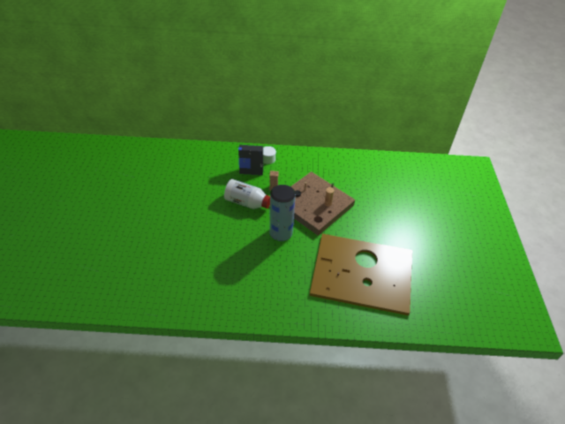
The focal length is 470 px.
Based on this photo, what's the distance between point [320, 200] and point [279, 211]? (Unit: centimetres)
~17.0 centimeters
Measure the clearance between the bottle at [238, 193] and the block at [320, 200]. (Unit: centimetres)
~0.9 centimeters
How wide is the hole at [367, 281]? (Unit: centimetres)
~2.2 centimeters
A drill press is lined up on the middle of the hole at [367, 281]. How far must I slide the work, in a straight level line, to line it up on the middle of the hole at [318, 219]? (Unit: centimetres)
~18.8 centimeters
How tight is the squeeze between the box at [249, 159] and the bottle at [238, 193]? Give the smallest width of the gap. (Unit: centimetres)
~6.0 centimeters
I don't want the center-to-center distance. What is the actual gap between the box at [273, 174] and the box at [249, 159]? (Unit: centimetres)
~4.1 centimeters
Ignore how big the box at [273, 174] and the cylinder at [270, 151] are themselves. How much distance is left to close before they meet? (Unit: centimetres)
~8.0 centimeters
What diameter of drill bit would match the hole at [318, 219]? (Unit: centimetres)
~2.1 centimeters
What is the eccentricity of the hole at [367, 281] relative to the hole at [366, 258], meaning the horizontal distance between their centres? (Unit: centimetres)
~6.1 centimeters
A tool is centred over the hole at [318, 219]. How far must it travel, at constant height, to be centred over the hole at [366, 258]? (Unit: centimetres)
~14.3 centimeters
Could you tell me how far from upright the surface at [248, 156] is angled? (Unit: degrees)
~0°
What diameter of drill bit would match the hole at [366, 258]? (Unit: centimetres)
~5.0 centimeters
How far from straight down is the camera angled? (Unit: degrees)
~43°
